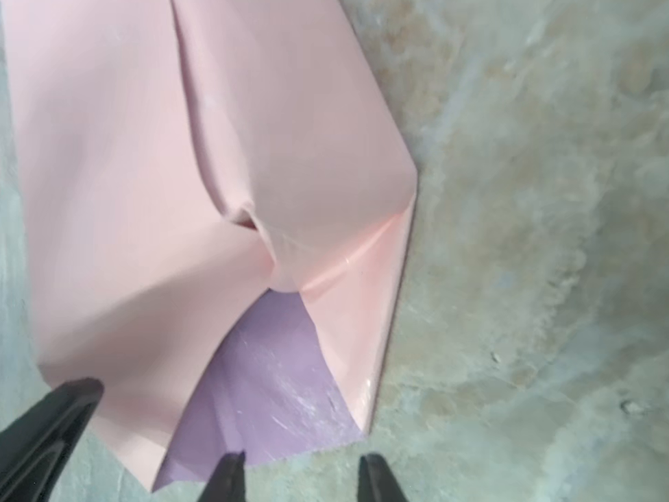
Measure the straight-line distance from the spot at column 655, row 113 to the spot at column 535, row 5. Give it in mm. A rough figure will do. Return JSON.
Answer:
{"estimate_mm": 43}
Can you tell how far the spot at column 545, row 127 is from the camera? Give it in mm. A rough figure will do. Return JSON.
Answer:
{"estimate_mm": 132}
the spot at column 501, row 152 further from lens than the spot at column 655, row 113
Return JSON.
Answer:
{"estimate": true}
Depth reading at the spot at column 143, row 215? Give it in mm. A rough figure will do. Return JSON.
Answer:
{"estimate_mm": 122}
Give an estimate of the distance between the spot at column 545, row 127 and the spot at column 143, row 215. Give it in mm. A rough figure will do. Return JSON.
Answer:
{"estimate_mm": 114}
